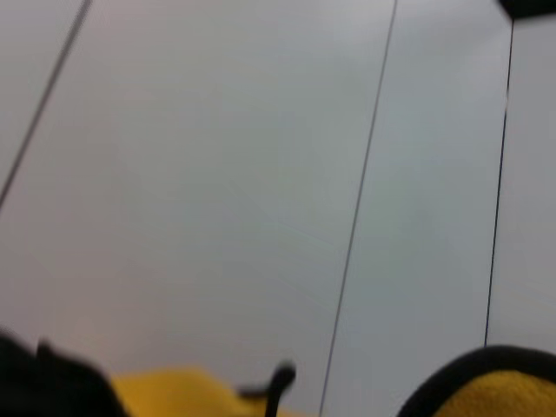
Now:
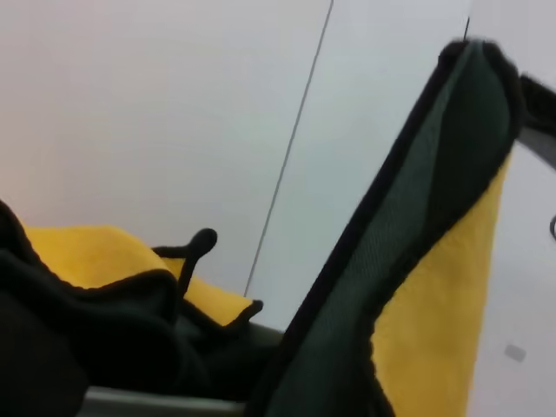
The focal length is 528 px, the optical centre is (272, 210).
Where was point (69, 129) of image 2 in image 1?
[143, 292]
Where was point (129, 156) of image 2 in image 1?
[197, 309]
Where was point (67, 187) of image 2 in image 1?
[142, 349]
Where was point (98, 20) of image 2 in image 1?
[164, 187]
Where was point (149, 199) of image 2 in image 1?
[219, 349]
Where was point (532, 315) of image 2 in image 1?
out of view
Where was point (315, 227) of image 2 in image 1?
[384, 353]
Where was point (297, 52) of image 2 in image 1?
[345, 182]
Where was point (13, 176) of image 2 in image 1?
[93, 346]
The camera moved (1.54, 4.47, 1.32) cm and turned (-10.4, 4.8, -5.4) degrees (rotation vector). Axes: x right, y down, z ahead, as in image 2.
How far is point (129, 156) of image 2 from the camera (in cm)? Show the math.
Match in image 1: (197, 309)
Lens distortion: small
Without the rotation = (197, 309) rotated by (10.4, -4.8, 5.4) degrees = (148, 203)
Shift in y = 203 - 156 = 47 px
Pixels from centre = 203 - 210 = -7 px
Depth = (focal length * move down - pixels from centre * move ahead) / shift = (528 * 4.47 - (-7) * 1.32) / 47 = (2360.16 - (-9.24)) / 47 = 2369.4 / 47 = 50.4 cm
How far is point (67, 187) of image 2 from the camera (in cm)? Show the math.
Match in image 1: (142, 349)
Lens distortion: small
Without the rotation = (142, 349) rotated by (10.4, -4.8, 5.4) degrees = (90, 238)
Shift in y = 238 - 187 = 51 px
Pixels from centre = 238 - 210 = 28 px
Depth = (focal length * move down - pixels from centre * move ahead) / shift = (528 * 4.47 - 28 * 1.32) / 51 = (2360.16 - 36.96) / 51 = 2323.2 / 51 = 45.6 cm
